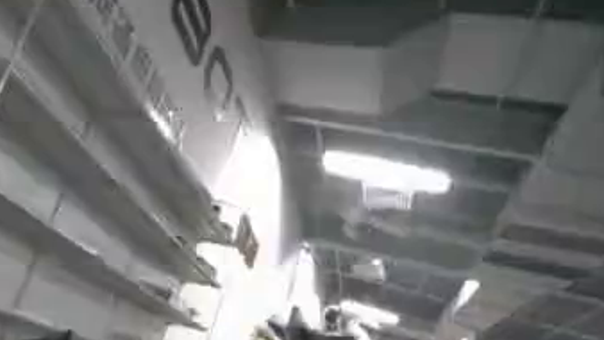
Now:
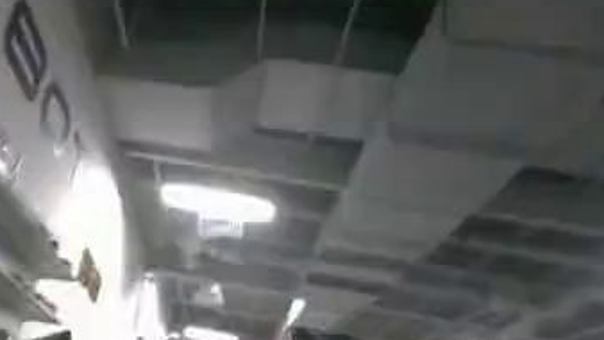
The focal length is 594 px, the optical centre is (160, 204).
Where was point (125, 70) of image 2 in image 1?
[291, 32]
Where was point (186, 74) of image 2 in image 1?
[357, 34]
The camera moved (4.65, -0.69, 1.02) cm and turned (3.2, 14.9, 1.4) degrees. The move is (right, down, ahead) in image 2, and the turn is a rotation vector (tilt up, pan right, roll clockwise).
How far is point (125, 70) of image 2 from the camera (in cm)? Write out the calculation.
In image 1: (291, 32)
Lens distortion: small
With the camera's turn undone = (291, 32) rotated by (-3.2, -14.9, -1.4) degrees = (130, 70)
Parallax in x = 130 - 125 = 5 px, too small to triangulate
Depth by eye ≈ 499.6 cm
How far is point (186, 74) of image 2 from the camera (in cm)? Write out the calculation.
In image 1: (357, 34)
Lens distortion: small
With the camera's turn undone = (357, 34) rotated by (-3.2, -14.9, -1.4) degrees = (191, 74)
Parallax in x = 191 - 186 = 5 px, too small to triangulate
Depth by eye ≈ 484.4 cm
